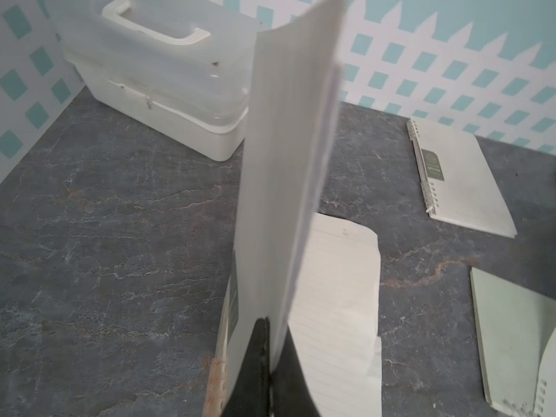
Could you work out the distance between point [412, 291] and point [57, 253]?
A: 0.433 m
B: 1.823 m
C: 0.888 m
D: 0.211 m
A: 0.433 m
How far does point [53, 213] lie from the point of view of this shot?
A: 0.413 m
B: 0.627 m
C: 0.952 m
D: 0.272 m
D: 0.272 m
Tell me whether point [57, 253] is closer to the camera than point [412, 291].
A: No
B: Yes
B: Yes
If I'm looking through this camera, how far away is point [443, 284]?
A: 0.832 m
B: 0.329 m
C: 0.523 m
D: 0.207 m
B: 0.329 m
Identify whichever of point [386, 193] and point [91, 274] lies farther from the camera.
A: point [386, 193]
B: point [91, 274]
A: point [386, 193]
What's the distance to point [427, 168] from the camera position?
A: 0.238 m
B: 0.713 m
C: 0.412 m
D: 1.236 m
C: 0.412 m
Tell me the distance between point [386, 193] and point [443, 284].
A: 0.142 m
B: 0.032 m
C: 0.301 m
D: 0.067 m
A: 0.142 m
